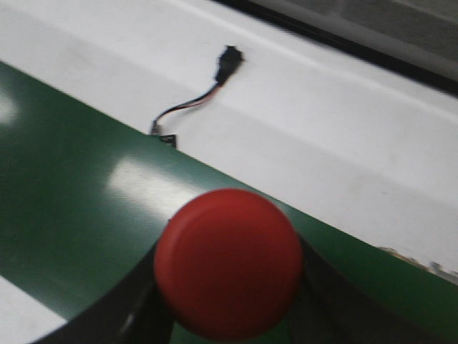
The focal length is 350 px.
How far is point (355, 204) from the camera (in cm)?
32.0
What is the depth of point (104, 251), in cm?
26.8
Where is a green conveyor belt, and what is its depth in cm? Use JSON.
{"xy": [79, 208], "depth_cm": 27.9}
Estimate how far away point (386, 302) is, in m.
0.237
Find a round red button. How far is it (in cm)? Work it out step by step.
Location: (227, 261)
Opposite edges: (192, 200), (267, 329)
Apparent span = √((267 − 192)² + (329 − 200)²) = 149 px
True span ≈ 3.5 cm
Depth = focal length × true span / apparent span = 350 × 3.5 / 149 = 8.2 cm
